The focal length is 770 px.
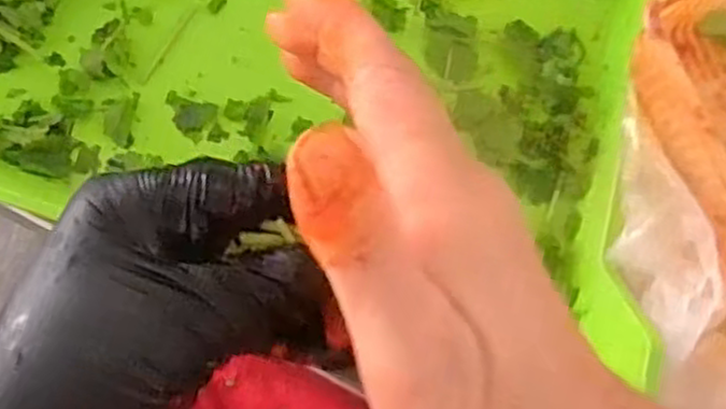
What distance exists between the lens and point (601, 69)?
0.358m

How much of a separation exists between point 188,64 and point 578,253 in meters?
0.181

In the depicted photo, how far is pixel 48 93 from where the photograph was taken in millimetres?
324

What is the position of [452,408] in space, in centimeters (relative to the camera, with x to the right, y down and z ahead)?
(1.7, 4.2, 17.1)

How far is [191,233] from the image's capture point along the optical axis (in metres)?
0.203

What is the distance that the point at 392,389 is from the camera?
171mm

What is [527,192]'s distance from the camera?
339mm

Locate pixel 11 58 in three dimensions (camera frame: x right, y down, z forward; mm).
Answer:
(-160, -66, 325)

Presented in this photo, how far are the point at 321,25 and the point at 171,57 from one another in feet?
0.512

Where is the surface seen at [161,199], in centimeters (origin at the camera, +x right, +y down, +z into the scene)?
(-5.5, -0.2, 20.3)

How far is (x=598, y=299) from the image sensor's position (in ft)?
1.012

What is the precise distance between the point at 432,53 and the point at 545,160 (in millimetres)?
67

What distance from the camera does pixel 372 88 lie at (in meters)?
0.195

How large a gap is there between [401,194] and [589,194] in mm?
167

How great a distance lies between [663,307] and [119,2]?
10.06 inches

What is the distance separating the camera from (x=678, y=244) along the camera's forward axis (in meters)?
0.296

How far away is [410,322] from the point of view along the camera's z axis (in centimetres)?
16.7
